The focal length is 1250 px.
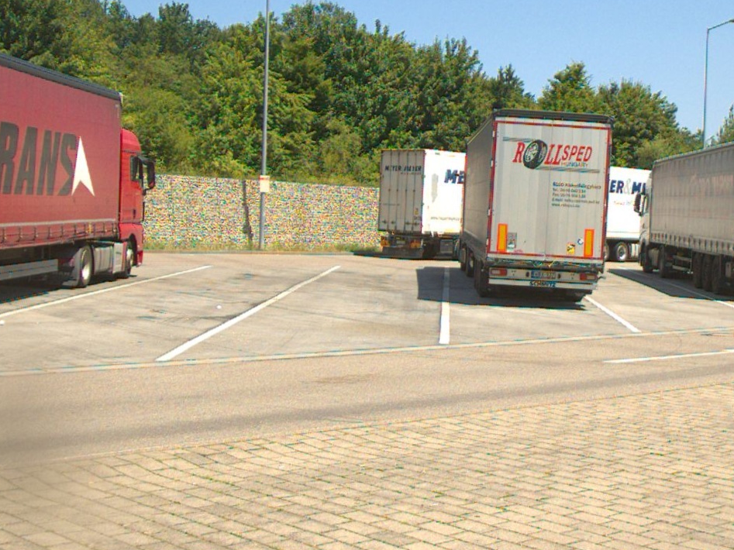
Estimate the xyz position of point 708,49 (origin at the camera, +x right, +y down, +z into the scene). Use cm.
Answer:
(1880, -1183, 6763)

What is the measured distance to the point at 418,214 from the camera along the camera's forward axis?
47.4m

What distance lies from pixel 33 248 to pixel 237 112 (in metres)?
27.6

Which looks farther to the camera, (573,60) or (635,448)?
(573,60)

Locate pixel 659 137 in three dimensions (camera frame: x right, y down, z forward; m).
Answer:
(16.81, -7.53, 70.70)

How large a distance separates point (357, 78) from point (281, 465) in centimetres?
5050

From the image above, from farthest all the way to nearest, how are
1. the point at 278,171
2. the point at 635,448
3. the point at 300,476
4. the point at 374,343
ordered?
the point at 278,171
the point at 374,343
the point at 635,448
the point at 300,476

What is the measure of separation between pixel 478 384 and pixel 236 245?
3568 centimetres

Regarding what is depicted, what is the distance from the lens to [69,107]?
24.7 meters

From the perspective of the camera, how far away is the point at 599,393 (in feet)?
40.1

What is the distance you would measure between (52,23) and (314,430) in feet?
131

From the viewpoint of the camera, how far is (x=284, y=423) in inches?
404

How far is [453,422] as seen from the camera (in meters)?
9.36

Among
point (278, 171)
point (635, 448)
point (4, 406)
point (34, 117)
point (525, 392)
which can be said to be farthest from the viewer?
point (278, 171)

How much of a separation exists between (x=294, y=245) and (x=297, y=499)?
142ft

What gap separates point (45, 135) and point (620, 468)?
700 inches

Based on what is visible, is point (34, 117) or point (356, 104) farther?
point (356, 104)

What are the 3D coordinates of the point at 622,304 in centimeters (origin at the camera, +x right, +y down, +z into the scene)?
(587, 65, 2853)

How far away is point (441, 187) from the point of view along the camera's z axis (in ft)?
158

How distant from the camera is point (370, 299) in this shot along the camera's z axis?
26811 mm

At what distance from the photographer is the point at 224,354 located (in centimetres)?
1674

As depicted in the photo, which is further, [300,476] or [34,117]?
[34,117]

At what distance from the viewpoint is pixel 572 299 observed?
96.1 ft
